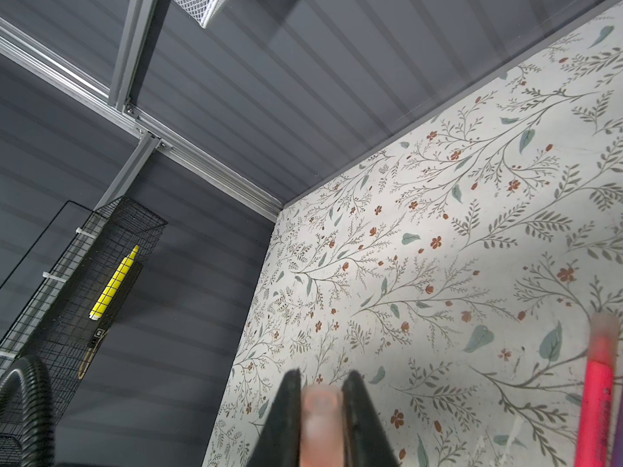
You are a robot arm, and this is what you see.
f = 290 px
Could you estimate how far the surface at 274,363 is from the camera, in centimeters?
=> 54.8 cm.
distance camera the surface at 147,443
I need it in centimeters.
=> 59.4 cm.
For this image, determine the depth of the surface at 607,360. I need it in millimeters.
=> 203 mm.
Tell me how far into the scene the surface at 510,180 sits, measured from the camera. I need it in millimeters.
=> 329 mm.
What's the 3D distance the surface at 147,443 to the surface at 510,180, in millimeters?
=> 756 mm.
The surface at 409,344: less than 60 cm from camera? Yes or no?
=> Yes.
